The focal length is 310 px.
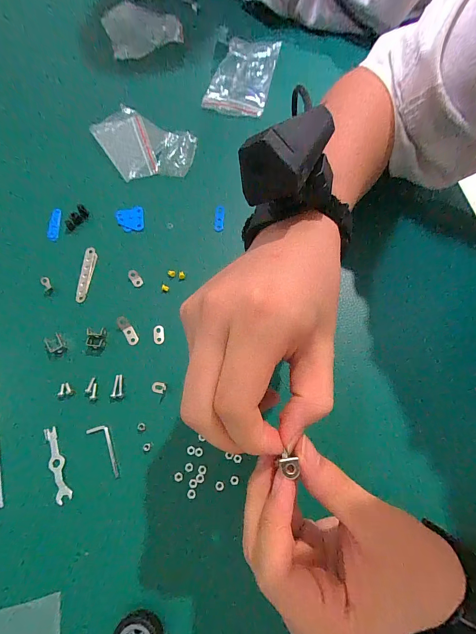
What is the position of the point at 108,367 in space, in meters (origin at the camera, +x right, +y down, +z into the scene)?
(-0.126, 0.054, 0.307)

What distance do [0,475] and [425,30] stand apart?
517 mm

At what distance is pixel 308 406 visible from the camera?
15.2 centimetres

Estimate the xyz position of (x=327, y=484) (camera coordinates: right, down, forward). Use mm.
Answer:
(46, 87, 146)

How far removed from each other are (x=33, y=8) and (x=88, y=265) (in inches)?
26.10

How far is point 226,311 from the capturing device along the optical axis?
0.137m

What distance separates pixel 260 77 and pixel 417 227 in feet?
0.942

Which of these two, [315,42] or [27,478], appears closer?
[27,478]

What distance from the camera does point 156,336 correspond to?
318 mm

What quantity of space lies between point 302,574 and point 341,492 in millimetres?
42

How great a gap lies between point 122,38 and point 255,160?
0.479 metres

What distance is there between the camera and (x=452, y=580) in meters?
0.147

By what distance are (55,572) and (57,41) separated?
944mm

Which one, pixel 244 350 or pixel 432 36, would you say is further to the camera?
pixel 432 36

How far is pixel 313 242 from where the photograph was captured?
7.00 inches

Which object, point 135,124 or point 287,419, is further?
point 135,124

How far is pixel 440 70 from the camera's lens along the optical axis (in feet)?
0.818

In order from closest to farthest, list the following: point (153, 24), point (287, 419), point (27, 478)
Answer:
point (287, 419), point (27, 478), point (153, 24)

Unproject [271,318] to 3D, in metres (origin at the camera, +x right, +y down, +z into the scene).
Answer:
(0.015, 0.002, 0.130)

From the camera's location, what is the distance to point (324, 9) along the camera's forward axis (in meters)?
0.470

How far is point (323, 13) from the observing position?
48.5 cm

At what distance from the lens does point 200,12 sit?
49.0cm

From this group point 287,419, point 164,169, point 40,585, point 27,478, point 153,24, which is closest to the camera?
point 287,419
